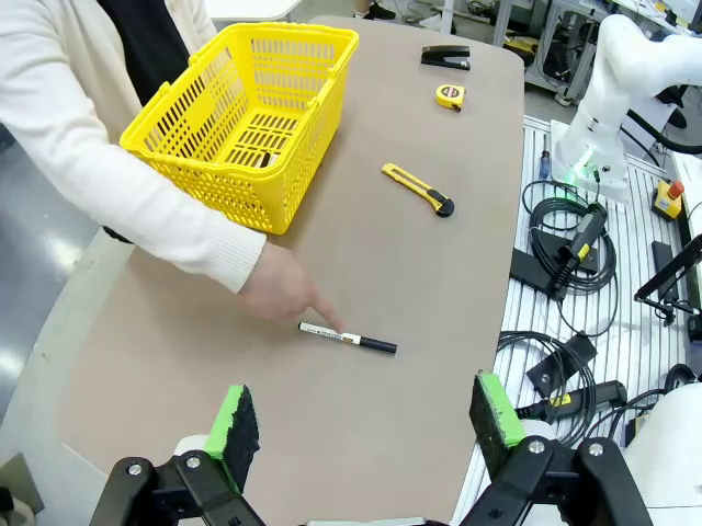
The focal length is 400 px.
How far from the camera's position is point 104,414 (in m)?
0.479

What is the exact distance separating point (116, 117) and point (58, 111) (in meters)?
0.201

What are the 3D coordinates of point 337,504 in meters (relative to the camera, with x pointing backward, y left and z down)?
(-0.431, 0.014, 0.295)

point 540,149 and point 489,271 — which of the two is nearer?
point 489,271

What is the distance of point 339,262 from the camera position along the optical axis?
593 millimetres

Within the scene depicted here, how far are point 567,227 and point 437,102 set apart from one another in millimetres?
398

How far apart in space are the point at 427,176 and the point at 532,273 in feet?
0.941

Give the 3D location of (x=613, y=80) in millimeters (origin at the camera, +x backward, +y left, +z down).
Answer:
(-635, -556, -391)

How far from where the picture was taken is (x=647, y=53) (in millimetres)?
497

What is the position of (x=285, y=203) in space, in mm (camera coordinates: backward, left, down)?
(-550, 89, -89)

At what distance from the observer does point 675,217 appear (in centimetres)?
77.8

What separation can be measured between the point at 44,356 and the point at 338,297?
1643mm

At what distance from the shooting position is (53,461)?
46.15 inches

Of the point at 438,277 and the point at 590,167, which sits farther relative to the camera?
the point at 590,167

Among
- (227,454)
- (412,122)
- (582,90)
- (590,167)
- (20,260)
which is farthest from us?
(582,90)

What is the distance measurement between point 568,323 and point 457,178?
1.164 ft

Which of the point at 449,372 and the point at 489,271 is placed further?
the point at 489,271

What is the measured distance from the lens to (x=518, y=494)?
7.5 centimetres

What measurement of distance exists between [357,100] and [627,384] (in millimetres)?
799

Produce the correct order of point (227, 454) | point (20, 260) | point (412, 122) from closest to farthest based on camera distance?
point (227, 454) → point (412, 122) → point (20, 260)

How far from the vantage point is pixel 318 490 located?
0.440m

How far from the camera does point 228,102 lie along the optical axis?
67.7 cm

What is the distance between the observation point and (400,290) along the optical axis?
1.868 ft
